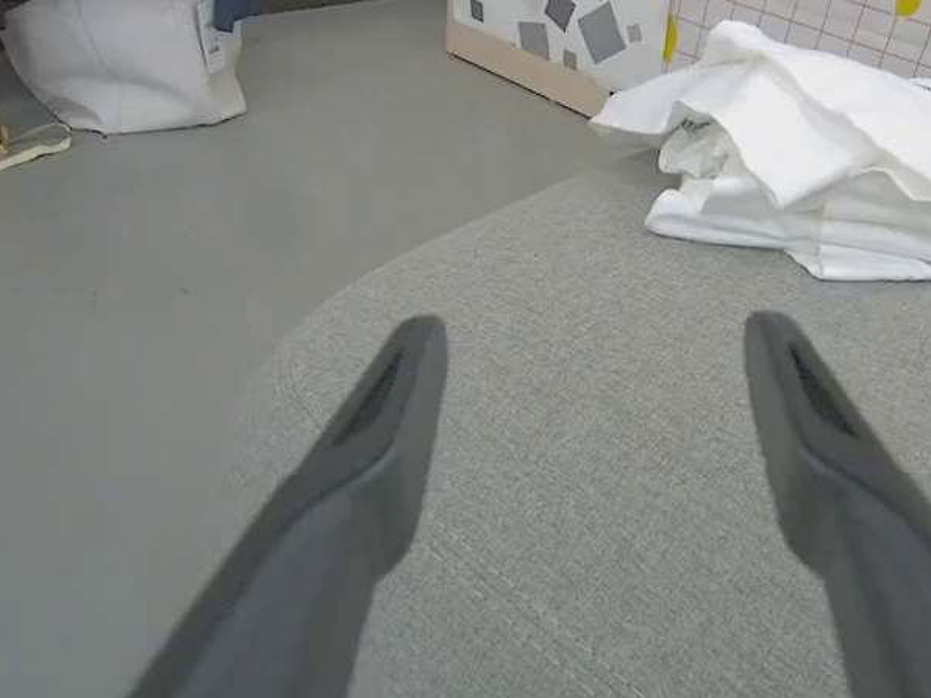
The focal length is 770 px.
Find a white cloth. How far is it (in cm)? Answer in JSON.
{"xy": [831, 169], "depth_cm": 34.5}
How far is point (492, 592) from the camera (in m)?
0.25
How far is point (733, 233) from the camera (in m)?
0.39
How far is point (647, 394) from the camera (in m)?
0.30
